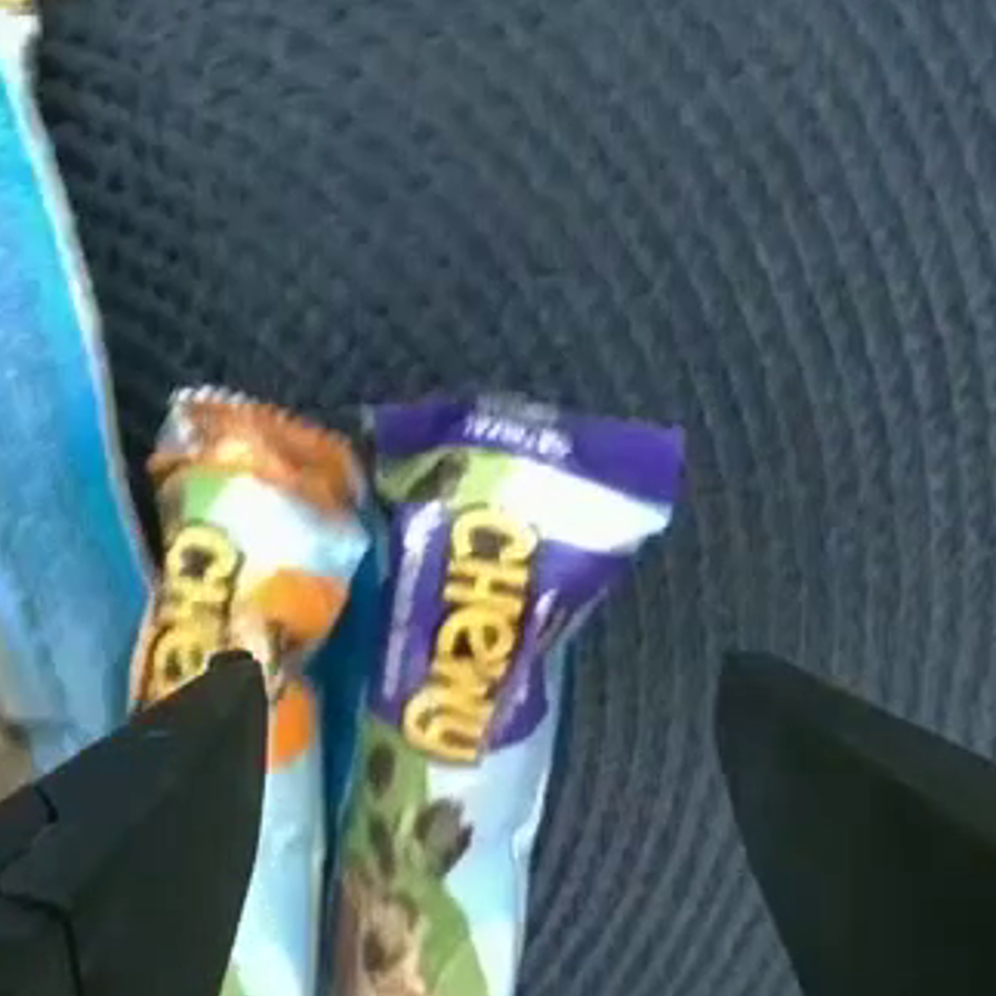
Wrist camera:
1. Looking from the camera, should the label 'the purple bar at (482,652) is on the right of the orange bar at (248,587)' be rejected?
No
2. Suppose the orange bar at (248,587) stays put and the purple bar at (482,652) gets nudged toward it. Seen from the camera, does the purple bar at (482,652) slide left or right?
Left
